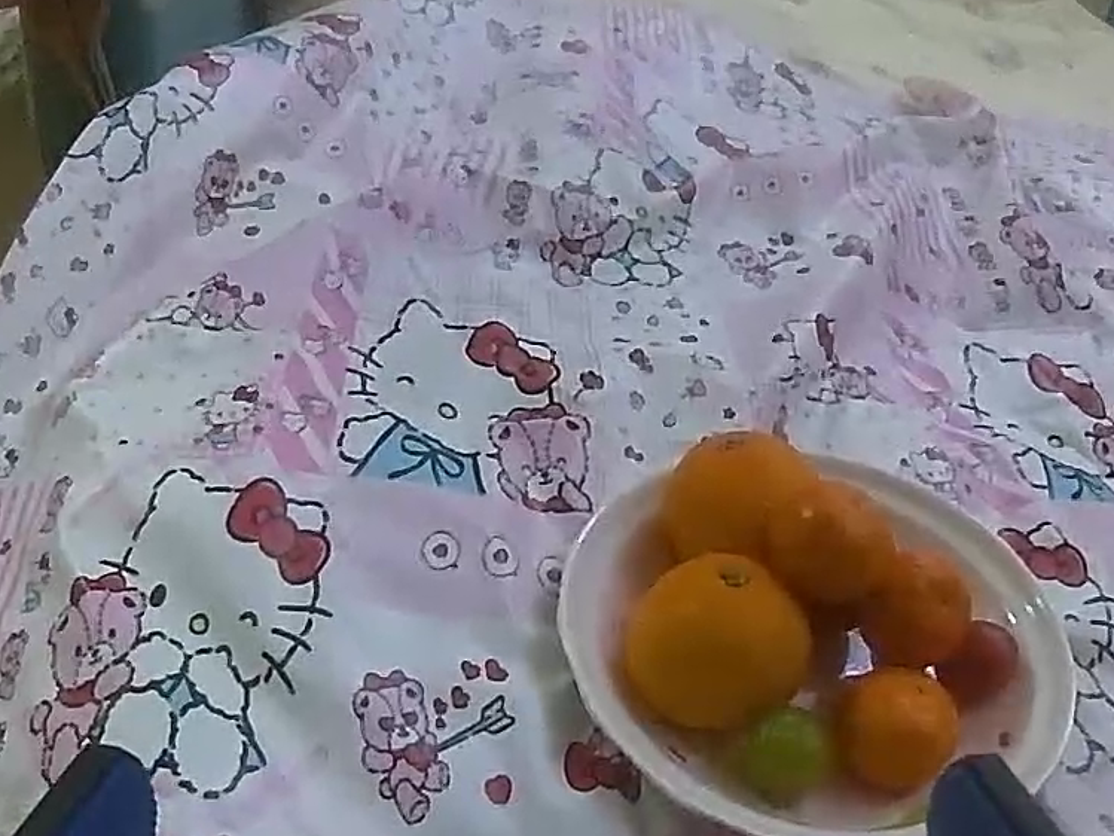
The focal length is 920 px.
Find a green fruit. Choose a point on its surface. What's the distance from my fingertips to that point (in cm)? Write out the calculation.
Where the fingertips would meet: at (536, 733), depth ≈ 13.1 cm
Green fruit: at (784, 759), depth ≈ 27.7 cm
Ahead = object depth − fingertip depth = 27.7 − 13.1 = 14.6 cm
Right of the fingertips ≈ 7.9 cm
Down from the fingertips ≈ 5.0 cm
Straight-line distance = √(ahead² + right² + down²) = √(14.6² + 7.9² + 5.0²) = 17.3 cm
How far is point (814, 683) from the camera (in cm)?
32.3
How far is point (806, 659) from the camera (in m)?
0.293
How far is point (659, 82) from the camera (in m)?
0.695
